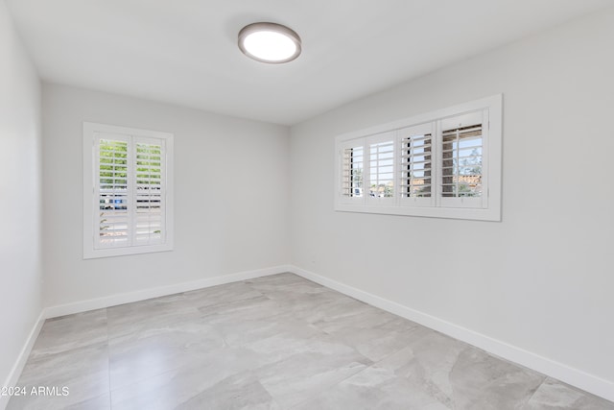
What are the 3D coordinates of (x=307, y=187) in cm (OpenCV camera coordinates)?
(1, -28, 468)

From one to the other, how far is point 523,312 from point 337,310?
5.84ft

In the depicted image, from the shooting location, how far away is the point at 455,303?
107 inches

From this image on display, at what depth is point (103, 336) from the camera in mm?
2715

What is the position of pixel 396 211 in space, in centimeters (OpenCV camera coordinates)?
(101, 8, 324)

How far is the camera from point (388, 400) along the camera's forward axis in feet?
6.15

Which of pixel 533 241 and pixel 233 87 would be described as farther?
pixel 233 87

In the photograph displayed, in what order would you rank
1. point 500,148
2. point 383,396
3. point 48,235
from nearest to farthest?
point 383,396 → point 500,148 → point 48,235

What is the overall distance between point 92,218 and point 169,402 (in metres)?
2.48

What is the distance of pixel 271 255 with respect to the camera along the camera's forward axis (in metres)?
4.92

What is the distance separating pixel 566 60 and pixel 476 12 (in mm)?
761

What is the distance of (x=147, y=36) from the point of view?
2271 mm

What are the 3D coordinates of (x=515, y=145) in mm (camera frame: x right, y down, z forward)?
(1671, -476, 2311)

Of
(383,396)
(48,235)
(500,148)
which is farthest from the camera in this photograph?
(48,235)

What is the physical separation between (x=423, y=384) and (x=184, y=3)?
3.06 m

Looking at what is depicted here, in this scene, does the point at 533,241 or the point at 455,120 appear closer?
the point at 533,241

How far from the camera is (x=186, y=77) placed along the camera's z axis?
9.87 feet

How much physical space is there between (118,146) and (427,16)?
3.53 metres

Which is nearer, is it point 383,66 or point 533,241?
point 533,241

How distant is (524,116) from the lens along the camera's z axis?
2266mm

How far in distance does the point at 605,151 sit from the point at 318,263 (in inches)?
133

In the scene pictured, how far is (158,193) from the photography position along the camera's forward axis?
3799 millimetres

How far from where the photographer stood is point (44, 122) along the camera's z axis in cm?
311
